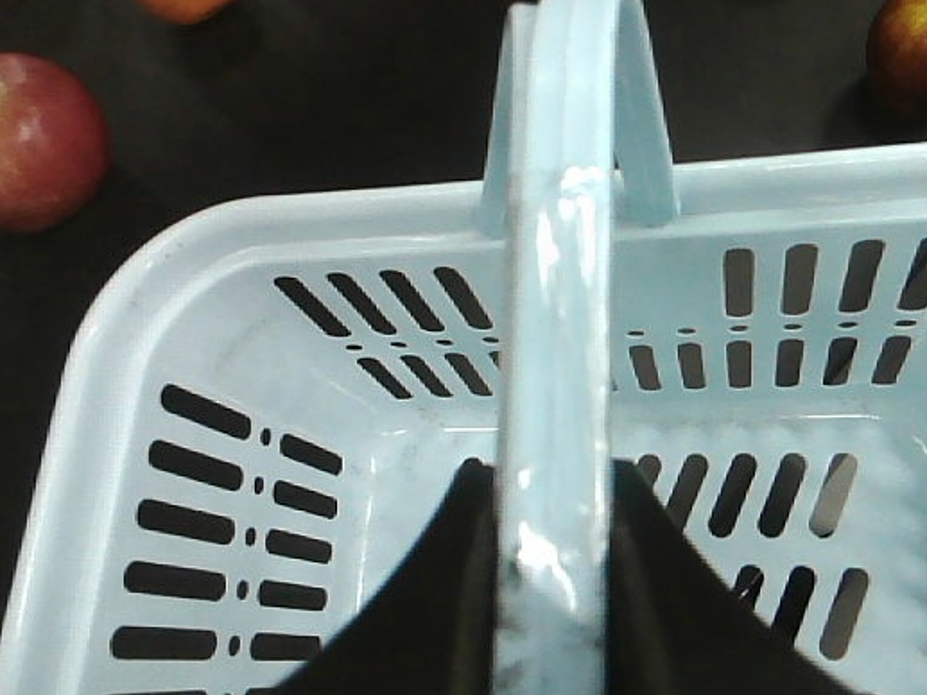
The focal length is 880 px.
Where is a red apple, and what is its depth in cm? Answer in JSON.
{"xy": [51, 137], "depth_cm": 46.8}
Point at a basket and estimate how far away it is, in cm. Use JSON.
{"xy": [863, 357], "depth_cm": 30.0}
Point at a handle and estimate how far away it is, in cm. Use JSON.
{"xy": [576, 101], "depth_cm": 12.3}
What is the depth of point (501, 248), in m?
0.244
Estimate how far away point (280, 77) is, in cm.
56.6
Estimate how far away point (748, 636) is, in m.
0.077
